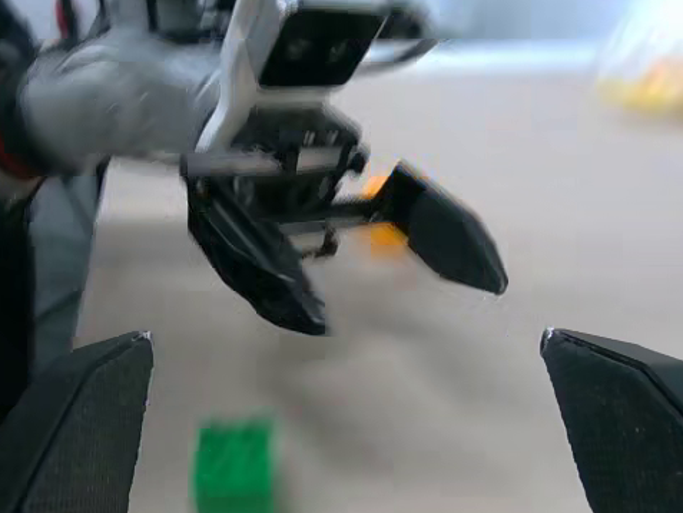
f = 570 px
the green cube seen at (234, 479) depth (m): 0.192
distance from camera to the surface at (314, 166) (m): 0.256
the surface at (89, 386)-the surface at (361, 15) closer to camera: surface at (89, 386)
